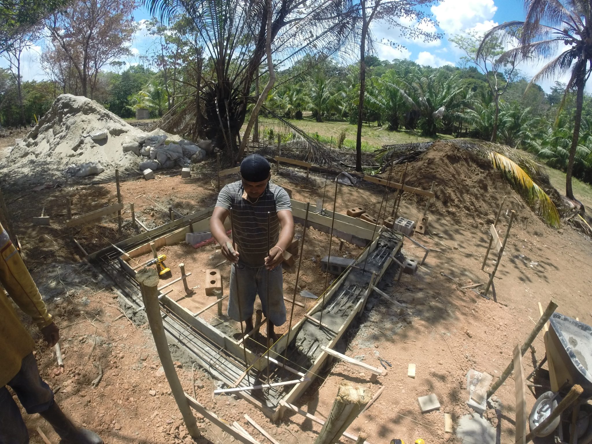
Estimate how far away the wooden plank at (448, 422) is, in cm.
288.9
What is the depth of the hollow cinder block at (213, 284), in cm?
420.3
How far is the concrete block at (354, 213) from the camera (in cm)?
626.2
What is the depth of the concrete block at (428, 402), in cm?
303.3
